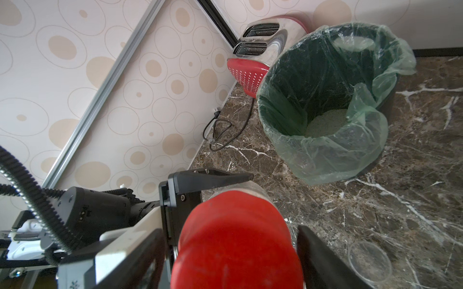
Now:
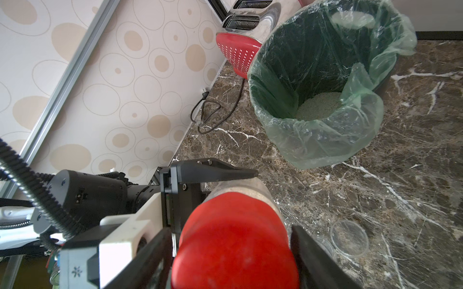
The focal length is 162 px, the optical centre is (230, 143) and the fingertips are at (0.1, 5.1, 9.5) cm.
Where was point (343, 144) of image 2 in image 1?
[350, 159]
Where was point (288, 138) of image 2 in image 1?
[296, 154]
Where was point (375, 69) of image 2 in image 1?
[378, 88]
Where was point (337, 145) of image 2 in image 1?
[344, 161]
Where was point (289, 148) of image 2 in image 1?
[298, 164]
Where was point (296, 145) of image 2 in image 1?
[304, 161]
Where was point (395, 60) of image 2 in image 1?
[395, 79]
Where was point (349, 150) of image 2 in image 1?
[357, 166]
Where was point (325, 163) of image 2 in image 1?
[334, 179]
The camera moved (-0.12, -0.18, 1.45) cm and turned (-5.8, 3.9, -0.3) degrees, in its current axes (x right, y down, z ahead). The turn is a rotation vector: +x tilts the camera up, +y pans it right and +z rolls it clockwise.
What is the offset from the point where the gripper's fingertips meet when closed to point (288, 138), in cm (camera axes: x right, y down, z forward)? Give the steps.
Same point in image 1: (296, 154)
Lens distortion: small
Without the rotation = (296, 154) rotated by (5.8, -3.9, 0.3) degrees = (283, 138)
Shift in x = 283 - 288 = -5 px, too small to triangulate
Depth ≈ 22.6 cm
Right of the camera = (x - centre x) × depth / focal length = (288 - 230) × 22.6 / 162 = 8.1 cm
Down from the camera = (y - centre y) × depth / focal length = (138 - 143) × 22.6 / 162 = -0.7 cm
From the fingertips = (right, down, depth) - fingertips = (8.1, -0.7, 22.6) - (0.1, 5.1, 9.5) = (8.0, -5.8, 13.1) cm
Between the fingers? no
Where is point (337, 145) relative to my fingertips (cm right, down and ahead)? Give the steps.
Same point in image 1: (344, 161)
Lens distortion: small
Without the rotation = (344, 161) rotated by (5.8, -3.9, 0.3) degrees = (328, 145)
Shift in x = 328 - 337 = -9 px, too small to triangulate
Depth ≈ 18.5 cm
Right of the camera = (x - centre x) × depth / focal length = (337 - 230) × 18.5 / 162 = 12.2 cm
Down from the camera = (y - centre y) × depth / focal length = (145 - 143) × 18.5 / 162 = 0.2 cm
From the fingertips = (right, down, depth) - fingertips = (12.2, 0.2, 18.5) - (0.1, 5.1, 9.5) = (12.1, -4.9, 9.0) cm
Between the fingers? no
